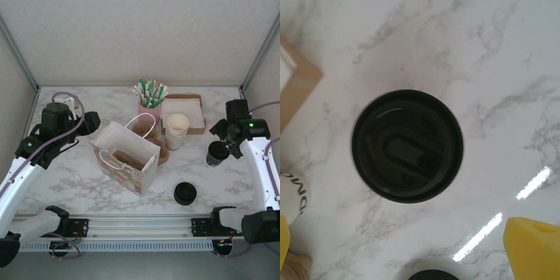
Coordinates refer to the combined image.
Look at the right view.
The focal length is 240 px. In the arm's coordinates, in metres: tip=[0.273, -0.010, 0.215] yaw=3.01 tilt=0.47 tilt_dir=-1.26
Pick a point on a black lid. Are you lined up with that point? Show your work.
Black lid: at (407, 146)
Spot straight below the gripper: (421, 181)
Error right in the picture ≈ -0.009 m
Error up in the picture ≈ 0.026 m
Picture right, in the arm's axes = (cos(yaw), sin(yaw)) = (cos(3.01), sin(3.01)) = (-0.991, 0.131)
Picture up, in the arm's axes = (-sin(yaw), cos(yaw)) = (-0.131, -0.991)
Move = error right × picture right + error up × picture up = -0.009 × (-0.991, 0.131) + 0.026 × (-0.131, -0.991) = (0.006, -0.027) m
Target = tip + move = (0.273, -0.010) + (0.006, -0.027) = (0.279, -0.037) m
Length of the move = √(0.006² + (-0.027)²) = 0.028 m
Lined up (within 0.02 m)? 0.028 ≥ 0.02, so no
